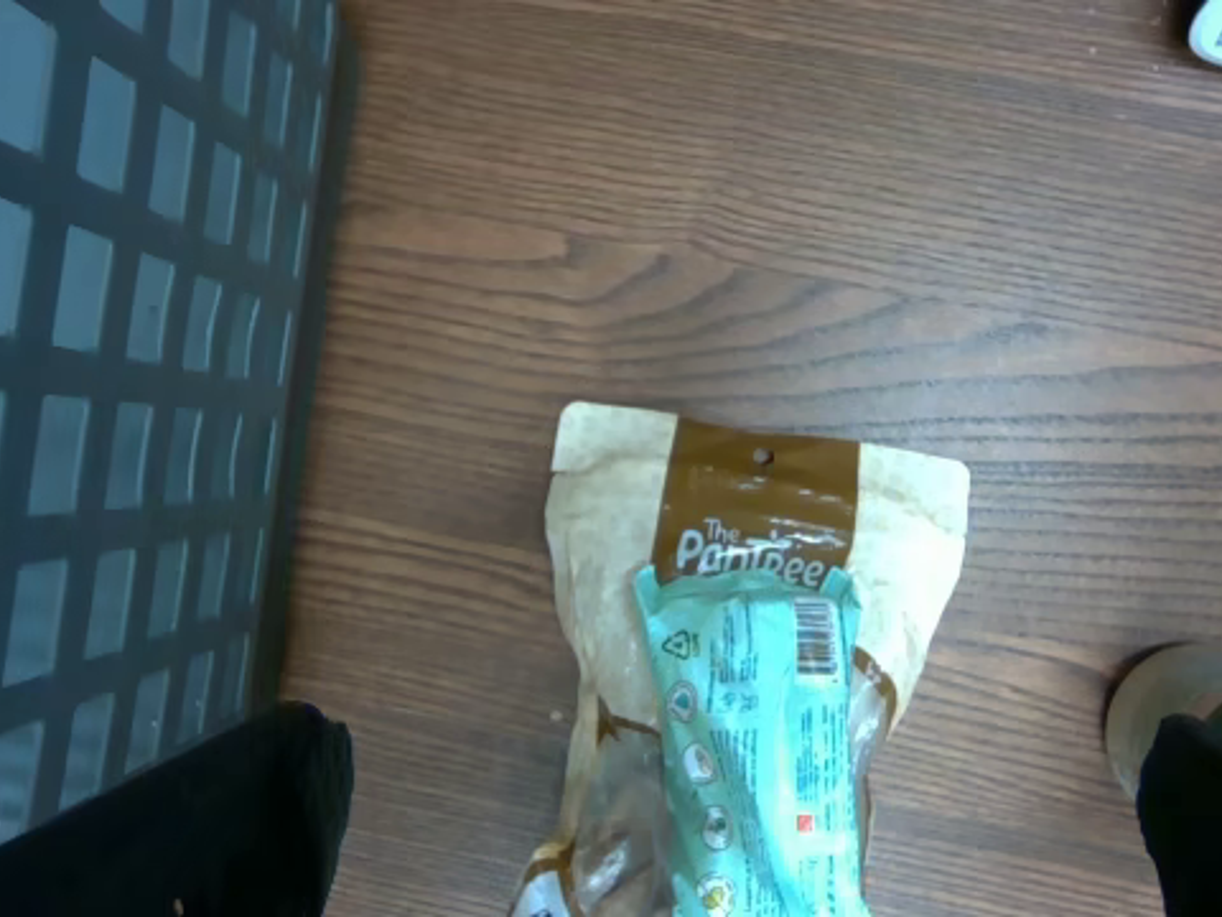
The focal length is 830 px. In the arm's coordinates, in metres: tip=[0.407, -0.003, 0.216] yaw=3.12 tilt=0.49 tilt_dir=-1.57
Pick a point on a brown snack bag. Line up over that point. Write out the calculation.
Brown snack bag: pixel (696, 497)
Spot straight below the gripper: (736, 583)
Error right in the image ≈ -0.015 m
Error up in the image ≈ 0.028 m
Image right, in the arm's axes = (cos(yaw), sin(yaw)) = (cos(3.12), sin(3.12)) = (-1.000, 0.022)
Image up, in the arm's axes = (-sin(yaw), cos(yaw)) = (-0.022, -1.000)
Move = error right · image right + error up · image up = -0.015 · (-1.000, 0.022) + 0.028 · (-0.022, -1.000) = (0.014, -0.028) m
Target = tip + move = (0.407, -0.003) + (0.014, -0.028) = (0.421, -0.031) m
Distance to move = √(0.014² + (-0.028)²) = 0.031 m
Already lined up (within 0.02 m)? 0.031 ≥ 0.02, so no
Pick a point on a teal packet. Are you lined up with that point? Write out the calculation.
Teal packet: pixel (752, 638)
Spot straight below the gripper: (736, 583)
Error right in the image ≈ 0.005 m
Error up in the image ≈ -0.017 m
Image right, in the arm's axes = (cos(yaw), sin(yaw)) = (cos(3.12), sin(3.12)) = (-1.000, 0.022)
Image up, in the arm's axes = (-sin(yaw), cos(yaw)) = (-0.022, -1.000)
Move = error right · image right + error up · image up = 0.005 · (-1.000, 0.022) + (-0.017) · (-0.022, -1.000) = (-0.005, 0.017) m
Target = tip + move = (0.407, -0.003) + (-0.005, 0.017) = (0.402, 0.014) m
Distance to move = √((-0.005)² + 0.017²) = 0.018 m
Lined up (within 0.02 m)? 0.018 < 0.02, so yes
